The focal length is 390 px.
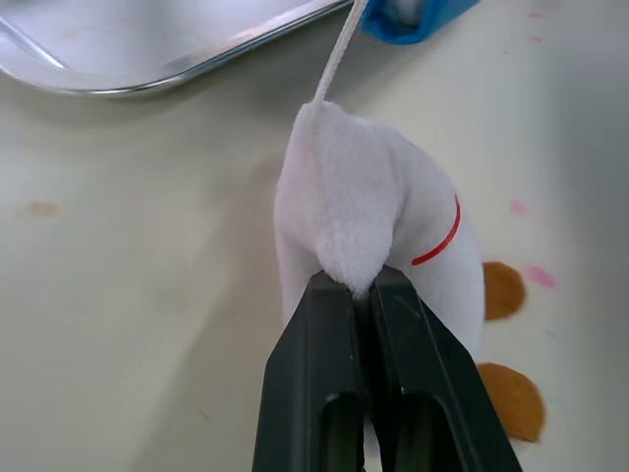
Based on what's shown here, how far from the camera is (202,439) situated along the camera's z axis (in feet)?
0.319

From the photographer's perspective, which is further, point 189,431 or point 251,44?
point 251,44

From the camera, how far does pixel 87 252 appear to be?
126 mm

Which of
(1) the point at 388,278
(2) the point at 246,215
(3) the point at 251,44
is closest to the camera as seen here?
(1) the point at 388,278

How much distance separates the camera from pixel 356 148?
8.6 cm

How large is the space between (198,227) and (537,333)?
117 millimetres

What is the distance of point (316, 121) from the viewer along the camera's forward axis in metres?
0.084

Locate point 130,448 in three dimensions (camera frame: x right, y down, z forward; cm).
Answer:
(-4.6, 5.3, 9.6)

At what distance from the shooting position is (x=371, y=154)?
88mm

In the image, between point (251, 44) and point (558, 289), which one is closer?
point (558, 289)

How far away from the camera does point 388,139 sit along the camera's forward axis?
0.305 ft

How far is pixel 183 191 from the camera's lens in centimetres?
14.2

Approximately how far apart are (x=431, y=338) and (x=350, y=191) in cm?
3.5

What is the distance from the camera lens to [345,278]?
7.6 centimetres

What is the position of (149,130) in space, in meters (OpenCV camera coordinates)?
(-0.067, -0.044, 0.157)

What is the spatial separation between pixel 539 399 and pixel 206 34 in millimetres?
219

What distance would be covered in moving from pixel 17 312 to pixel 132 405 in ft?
0.157

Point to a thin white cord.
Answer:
(334, 65)
